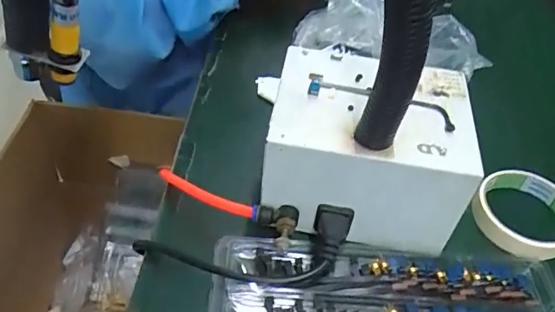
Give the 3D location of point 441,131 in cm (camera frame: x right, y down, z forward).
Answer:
(12.5, -1.9, 37.0)

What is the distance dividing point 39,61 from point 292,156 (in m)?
0.192

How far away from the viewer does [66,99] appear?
2.650ft

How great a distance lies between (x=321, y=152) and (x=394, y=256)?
0.117 meters

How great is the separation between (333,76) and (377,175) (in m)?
0.097

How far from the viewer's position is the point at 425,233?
0.387 meters

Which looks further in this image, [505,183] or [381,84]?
[505,183]

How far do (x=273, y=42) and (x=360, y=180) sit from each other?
12.04 inches

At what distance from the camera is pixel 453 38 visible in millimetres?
564

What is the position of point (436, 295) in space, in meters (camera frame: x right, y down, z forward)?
(0.123, 0.109, 0.378)

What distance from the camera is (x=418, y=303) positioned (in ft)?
1.215

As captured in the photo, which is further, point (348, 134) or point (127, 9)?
point (127, 9)

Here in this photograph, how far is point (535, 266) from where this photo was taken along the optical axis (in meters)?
0.407

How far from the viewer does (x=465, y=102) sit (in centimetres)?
40.1

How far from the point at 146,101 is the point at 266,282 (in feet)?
1.770

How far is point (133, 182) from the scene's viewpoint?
33.71 inches

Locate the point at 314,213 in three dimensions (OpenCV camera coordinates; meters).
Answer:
(0.030, 0.046, 0.394)

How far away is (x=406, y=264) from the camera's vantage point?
39.4cm

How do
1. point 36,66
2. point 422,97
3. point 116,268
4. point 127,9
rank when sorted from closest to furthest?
point 36,66 < point 422,97 < point 127,9 < point 116,268

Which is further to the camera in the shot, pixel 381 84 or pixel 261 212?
pixel 261 212

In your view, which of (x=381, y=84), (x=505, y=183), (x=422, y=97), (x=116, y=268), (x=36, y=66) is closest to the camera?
(x=381, y=84)

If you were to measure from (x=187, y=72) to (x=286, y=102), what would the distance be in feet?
1.345

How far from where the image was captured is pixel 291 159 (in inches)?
14.16
